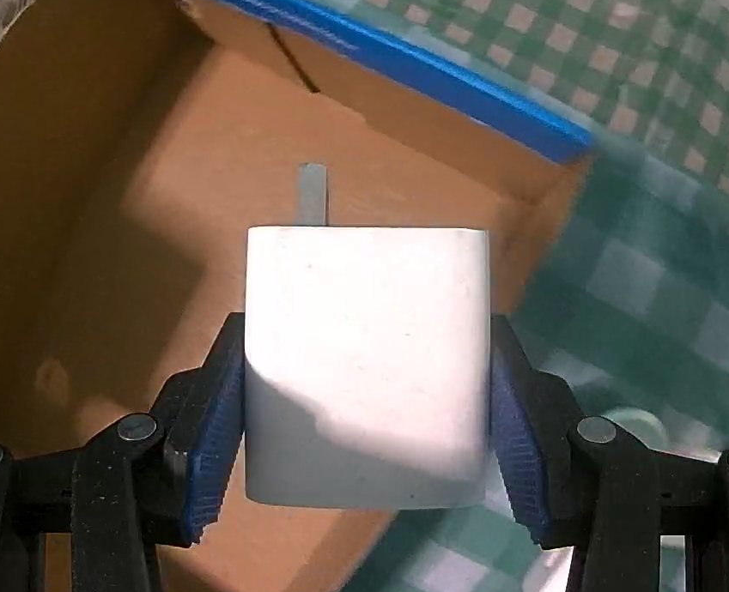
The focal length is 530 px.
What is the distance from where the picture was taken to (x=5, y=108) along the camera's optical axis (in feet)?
0.609

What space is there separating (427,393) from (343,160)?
17.9cm

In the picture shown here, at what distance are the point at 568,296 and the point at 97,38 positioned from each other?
0.855 ft

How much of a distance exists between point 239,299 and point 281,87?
0.114 meters

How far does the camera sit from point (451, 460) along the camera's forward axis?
0.105 metres

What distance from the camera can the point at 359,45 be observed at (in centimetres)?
15.6

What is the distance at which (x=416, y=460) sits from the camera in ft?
0.343

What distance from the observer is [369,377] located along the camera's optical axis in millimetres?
104

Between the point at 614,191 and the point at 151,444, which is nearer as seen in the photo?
the point at 151,444

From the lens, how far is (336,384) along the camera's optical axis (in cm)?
10.5

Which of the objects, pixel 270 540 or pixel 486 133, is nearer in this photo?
pixel 486 133

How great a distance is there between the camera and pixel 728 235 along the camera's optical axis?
0.752ft

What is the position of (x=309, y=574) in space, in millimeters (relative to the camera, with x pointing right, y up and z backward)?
(-25, -135, -228)

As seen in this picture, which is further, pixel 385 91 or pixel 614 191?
pixel 614 191

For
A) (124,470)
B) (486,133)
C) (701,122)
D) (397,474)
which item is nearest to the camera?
(124,470)

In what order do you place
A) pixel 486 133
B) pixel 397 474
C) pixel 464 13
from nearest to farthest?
1. pixel 397 474
2. pixel 486 133
3. pixel 464 13

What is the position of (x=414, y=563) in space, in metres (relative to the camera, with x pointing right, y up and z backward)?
(0.025, -0.143, -0.255)

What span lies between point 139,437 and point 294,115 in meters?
0.218

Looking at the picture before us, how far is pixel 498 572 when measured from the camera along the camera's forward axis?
24.9 cm

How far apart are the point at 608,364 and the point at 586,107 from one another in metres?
0.432

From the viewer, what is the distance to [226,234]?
0.876 ft

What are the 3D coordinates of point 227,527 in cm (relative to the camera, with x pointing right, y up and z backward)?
(-7.4, -13.1, -26.9)
